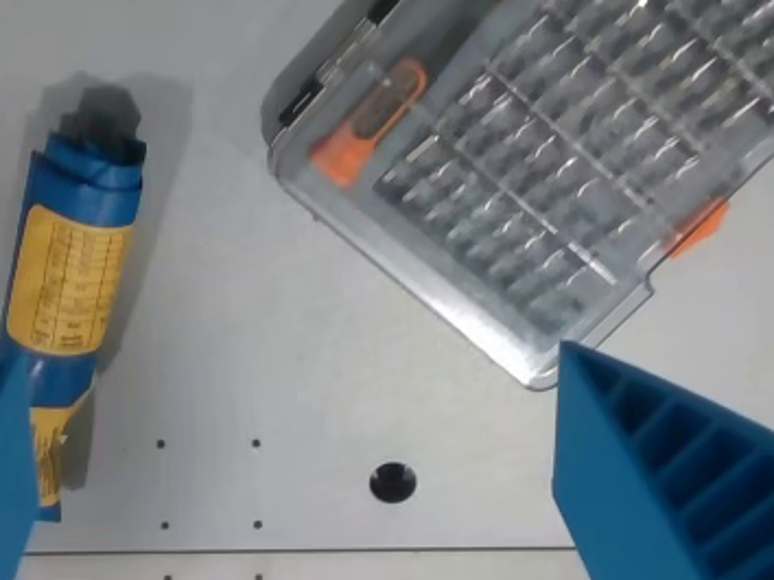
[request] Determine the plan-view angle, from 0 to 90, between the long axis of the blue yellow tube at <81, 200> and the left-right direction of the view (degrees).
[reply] approximately 73°
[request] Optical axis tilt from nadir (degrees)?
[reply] approximately 24°
